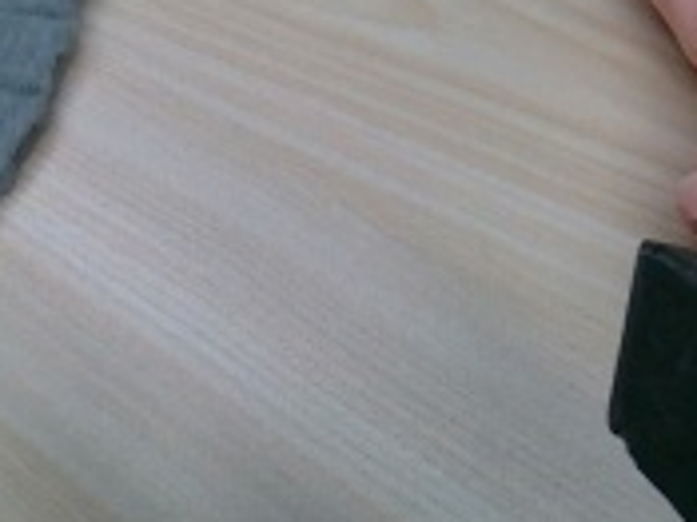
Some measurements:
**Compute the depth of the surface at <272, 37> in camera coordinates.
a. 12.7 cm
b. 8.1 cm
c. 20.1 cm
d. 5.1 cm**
c

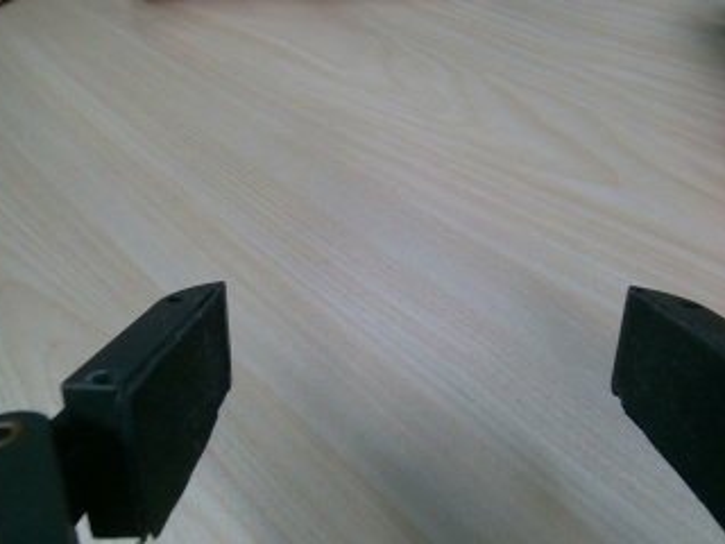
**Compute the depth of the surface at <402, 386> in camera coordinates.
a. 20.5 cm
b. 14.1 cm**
b

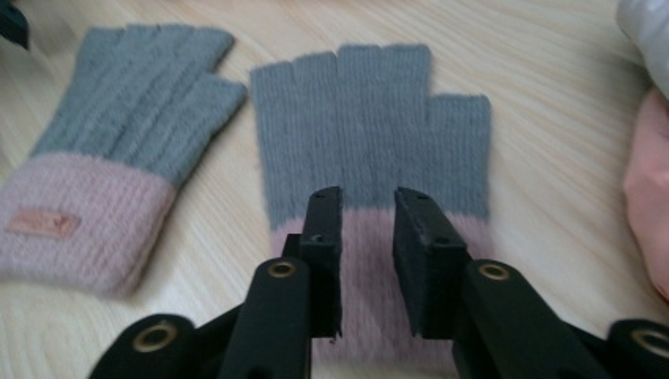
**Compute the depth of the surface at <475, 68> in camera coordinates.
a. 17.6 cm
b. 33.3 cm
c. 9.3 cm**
a

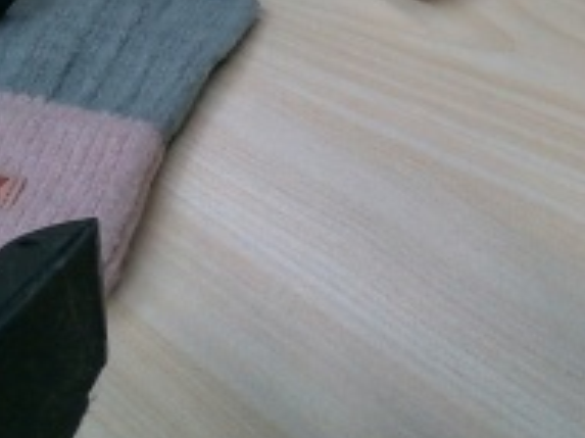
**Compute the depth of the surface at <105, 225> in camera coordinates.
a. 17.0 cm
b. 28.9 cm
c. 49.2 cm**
a

